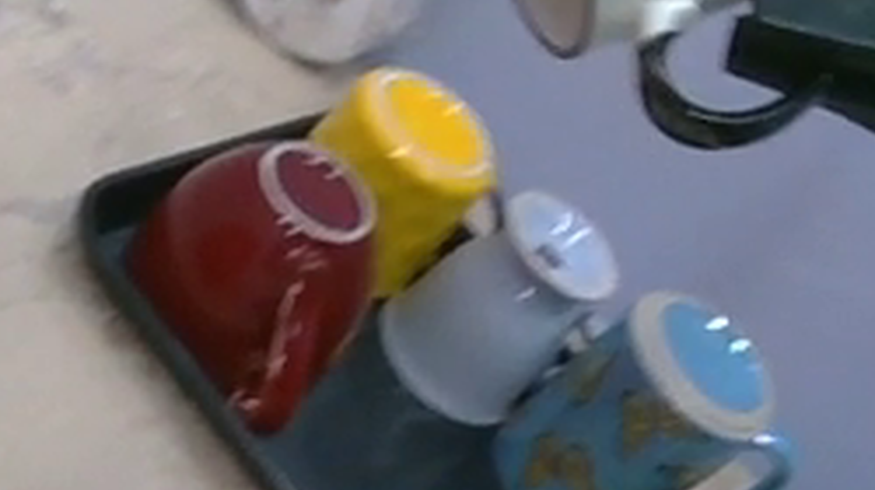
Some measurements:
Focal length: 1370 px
Input: Which way should the dark red mug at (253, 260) slide to reach the nearer side edge of the photo, left or right?
Output: Left.
Input: If the robot grabbed at the view's centre and missed the dark red mug, on which side of the dark red mug did that attempt land, right or left?
Output: Right.
